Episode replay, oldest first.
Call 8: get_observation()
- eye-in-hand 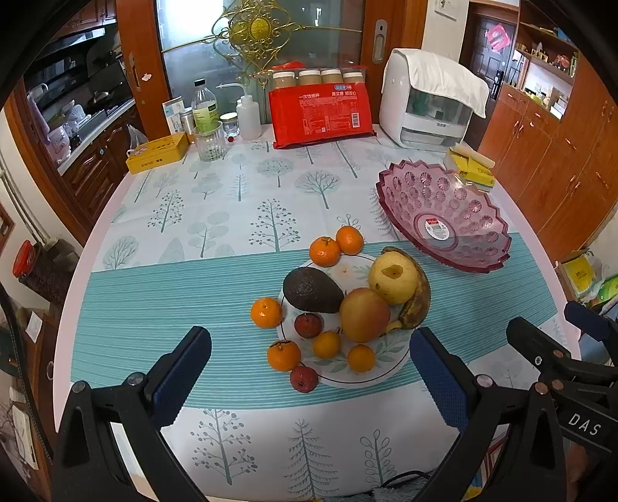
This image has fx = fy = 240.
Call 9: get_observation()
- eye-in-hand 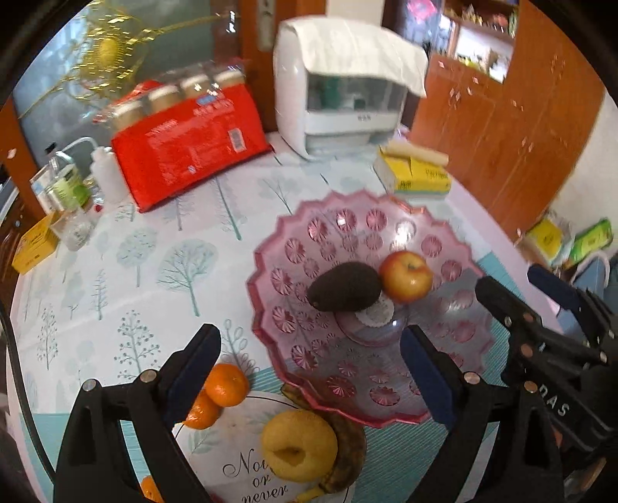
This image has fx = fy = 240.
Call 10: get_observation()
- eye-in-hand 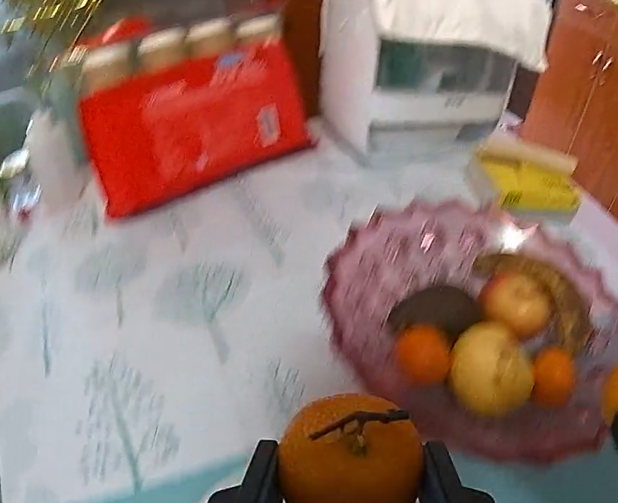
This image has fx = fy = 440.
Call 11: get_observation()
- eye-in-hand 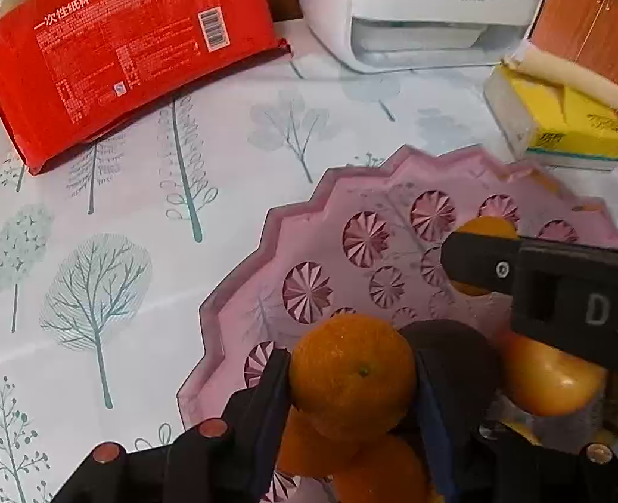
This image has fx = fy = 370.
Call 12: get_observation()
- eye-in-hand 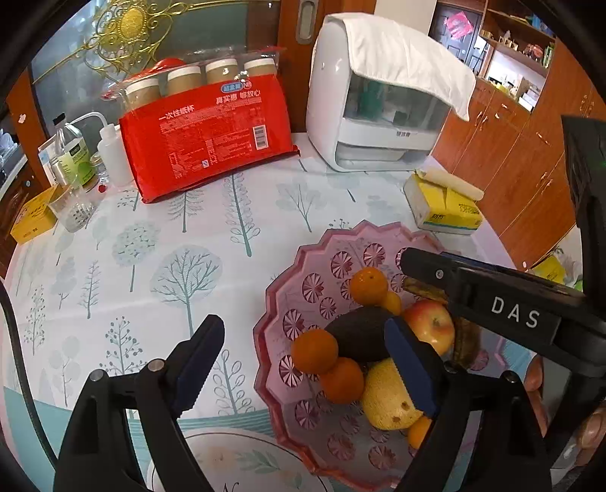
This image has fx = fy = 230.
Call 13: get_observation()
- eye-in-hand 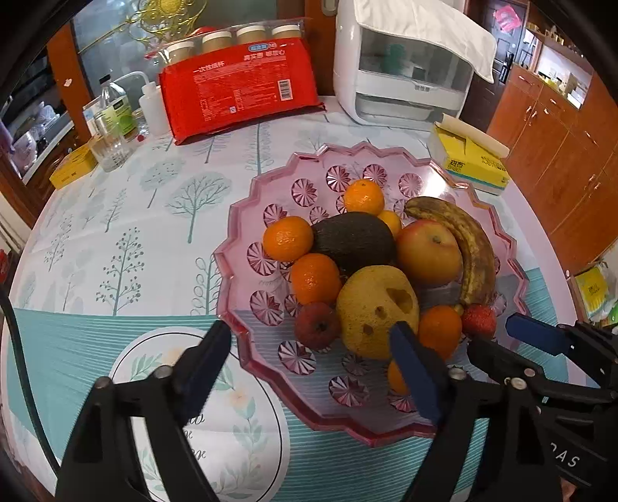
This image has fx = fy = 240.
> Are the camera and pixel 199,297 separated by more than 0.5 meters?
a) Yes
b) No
b
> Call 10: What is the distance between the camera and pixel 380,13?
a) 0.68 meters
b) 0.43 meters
b
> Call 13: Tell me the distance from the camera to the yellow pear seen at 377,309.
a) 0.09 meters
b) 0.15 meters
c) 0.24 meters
b
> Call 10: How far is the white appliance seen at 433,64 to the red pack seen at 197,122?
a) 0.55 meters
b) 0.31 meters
b
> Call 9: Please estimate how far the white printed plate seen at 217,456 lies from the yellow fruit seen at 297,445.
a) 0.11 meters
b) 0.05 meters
a
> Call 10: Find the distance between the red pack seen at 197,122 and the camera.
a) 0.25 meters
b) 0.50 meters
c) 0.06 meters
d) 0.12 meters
b
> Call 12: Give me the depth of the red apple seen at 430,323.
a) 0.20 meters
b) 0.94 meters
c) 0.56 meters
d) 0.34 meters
a
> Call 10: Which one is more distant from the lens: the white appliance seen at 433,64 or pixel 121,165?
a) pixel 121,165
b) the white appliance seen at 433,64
b
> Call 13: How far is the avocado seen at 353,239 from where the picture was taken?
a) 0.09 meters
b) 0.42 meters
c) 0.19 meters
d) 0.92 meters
c
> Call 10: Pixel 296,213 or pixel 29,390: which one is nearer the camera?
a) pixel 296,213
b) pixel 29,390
b
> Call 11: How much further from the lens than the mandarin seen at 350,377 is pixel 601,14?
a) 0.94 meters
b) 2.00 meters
a
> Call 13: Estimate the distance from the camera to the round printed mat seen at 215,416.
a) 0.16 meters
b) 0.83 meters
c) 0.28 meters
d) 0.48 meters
a
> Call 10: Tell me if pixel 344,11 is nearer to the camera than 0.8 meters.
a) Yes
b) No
a
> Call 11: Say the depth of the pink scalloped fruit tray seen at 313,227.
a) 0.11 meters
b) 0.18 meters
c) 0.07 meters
b
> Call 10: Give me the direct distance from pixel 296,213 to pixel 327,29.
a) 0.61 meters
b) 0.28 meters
b
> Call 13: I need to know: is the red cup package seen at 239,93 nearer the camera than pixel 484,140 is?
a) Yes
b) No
b
